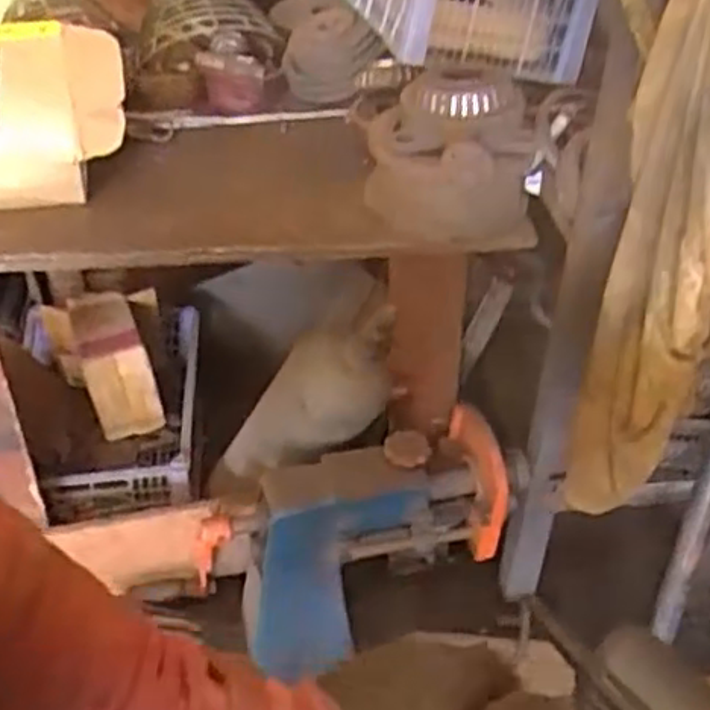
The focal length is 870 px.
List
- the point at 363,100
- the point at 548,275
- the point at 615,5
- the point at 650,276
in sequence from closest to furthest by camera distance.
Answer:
the point at 650,276
the point at 615,5
the point at 363,100
the point at 548,275

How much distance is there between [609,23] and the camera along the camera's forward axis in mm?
1021

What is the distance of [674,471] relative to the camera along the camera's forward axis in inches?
51.14

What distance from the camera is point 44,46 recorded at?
1045 mm

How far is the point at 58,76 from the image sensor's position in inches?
41.37

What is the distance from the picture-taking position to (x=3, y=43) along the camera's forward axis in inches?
40.87

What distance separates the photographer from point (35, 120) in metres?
1.05

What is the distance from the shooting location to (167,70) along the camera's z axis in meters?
1.38

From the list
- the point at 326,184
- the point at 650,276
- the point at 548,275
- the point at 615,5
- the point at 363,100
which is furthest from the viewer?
the point at 548,275

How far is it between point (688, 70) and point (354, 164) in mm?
552

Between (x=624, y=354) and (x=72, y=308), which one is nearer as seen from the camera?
(x=624, y=354)

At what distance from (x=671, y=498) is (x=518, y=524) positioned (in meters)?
0.23

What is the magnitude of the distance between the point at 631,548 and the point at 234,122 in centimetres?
96.4

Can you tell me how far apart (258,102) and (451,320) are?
18.58 inches

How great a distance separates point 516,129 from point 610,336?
1.176 ft

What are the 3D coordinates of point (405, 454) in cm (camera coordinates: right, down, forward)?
(7.1, 13.7, 121.3)

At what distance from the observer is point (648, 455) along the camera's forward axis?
1000 mm

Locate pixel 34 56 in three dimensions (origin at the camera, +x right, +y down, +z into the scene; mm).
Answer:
(-381, -355, 1041)

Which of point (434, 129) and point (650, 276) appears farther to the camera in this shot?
point (434, 129)

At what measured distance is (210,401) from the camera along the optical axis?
182.3cm

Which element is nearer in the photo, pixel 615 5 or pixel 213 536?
pixel 615 5

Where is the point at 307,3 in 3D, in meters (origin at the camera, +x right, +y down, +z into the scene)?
(-0.083, -0.614, 1.506)

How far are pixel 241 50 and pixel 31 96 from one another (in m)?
0.37
